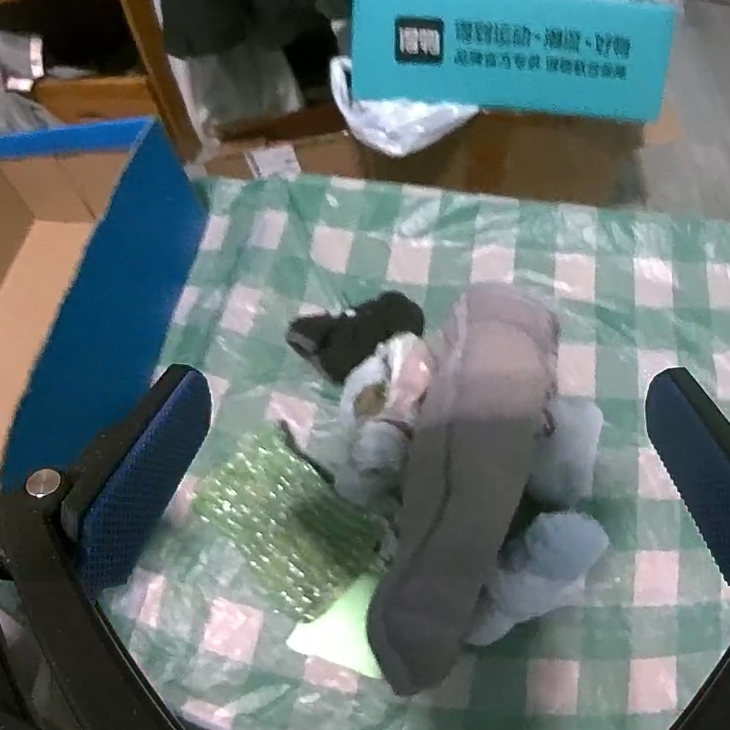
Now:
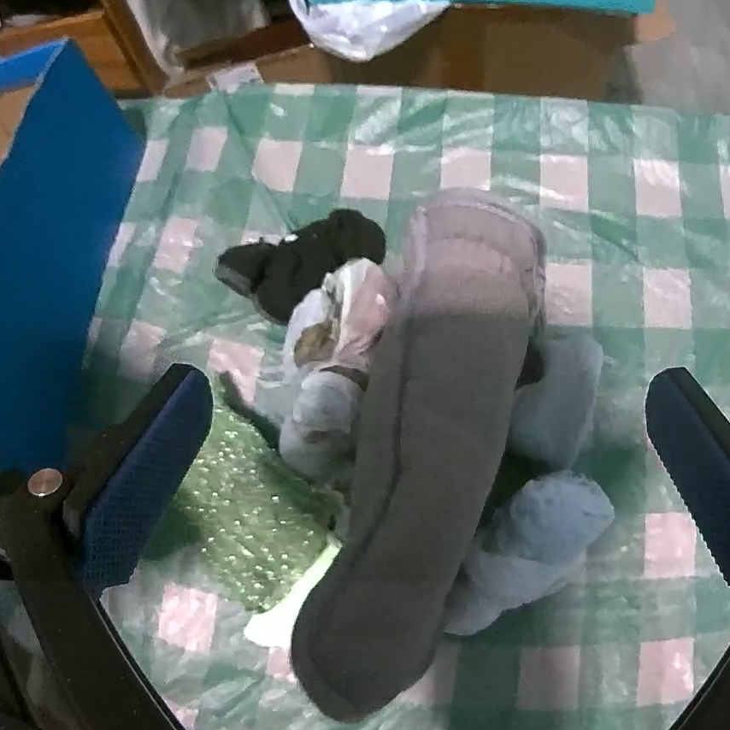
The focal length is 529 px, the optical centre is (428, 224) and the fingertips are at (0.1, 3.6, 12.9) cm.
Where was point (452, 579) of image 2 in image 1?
[478, 591]
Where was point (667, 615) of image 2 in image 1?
[653, 637]
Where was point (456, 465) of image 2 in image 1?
[490, 491]
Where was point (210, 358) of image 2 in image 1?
[269, 407]
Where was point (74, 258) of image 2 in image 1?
[146, 312]
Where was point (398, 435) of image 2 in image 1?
[449, 463]
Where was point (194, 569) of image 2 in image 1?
[243, 587]
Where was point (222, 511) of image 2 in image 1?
[278, 536]
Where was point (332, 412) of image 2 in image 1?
[384, 453]
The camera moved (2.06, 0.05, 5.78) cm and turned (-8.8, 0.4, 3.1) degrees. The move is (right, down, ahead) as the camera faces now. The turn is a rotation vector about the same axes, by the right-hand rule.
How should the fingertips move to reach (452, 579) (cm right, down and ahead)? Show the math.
Match in image 1: (478, 591)
Lens distortion: too large to triangulate
Estimated depth ≈ 13.6 cm
Right of the camera ≈ 0.7 cm
Down from the camera ≈ 10.9 cm
Offset = (right, down, depth) − fingertips = (0.7, 10.9, 13.6) − (0.1, 3.6, 12.9) = (0.6, 7.3, 0.7) cm
Between the fingers? no
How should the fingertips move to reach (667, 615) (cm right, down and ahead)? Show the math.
Match in image 1: (653, 637)
Lens distortion: too large to triangulate
Estimated depth ≈ 18.3 cm
Right of the camera ≈ 11.5 cm
Down from the camera ≈ 18.9 cm
Offset = (right, down, depth) − fingertips = (11.5, 18.9, 18.3) − (0.1, 3.6, 12.9) = (11.4, 15.3, 5.4) cm
Between the fingers? no
